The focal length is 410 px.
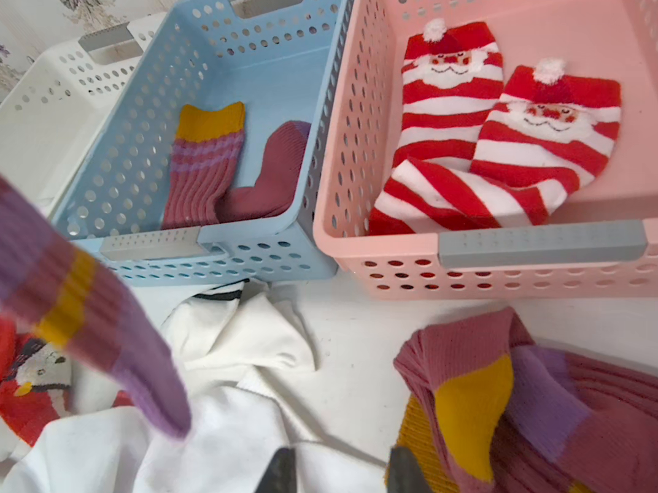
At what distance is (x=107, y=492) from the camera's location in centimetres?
24.0

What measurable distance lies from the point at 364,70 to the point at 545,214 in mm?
164

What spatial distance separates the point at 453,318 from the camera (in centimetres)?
25.5

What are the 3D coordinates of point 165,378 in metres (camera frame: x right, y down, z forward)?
(-0.045, 0.034, 0.115)

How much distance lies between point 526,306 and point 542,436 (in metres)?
0.089

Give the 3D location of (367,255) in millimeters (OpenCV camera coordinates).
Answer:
(19, 4, 199)

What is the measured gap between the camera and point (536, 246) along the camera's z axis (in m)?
0.173

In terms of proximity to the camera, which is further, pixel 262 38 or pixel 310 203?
pixel 262 38

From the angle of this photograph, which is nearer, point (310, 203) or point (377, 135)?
point (310, 203)

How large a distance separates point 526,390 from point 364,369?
0.102m

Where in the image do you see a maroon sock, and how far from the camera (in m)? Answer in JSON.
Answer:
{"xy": [635, 462], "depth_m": 0.163}

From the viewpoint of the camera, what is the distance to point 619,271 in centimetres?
19.8

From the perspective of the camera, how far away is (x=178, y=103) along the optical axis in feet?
1.429

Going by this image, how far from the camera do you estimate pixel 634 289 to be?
215mm

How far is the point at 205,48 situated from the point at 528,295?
0.421 m

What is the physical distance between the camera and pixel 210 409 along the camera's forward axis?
267 mm

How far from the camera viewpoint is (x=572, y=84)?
290 millimetres
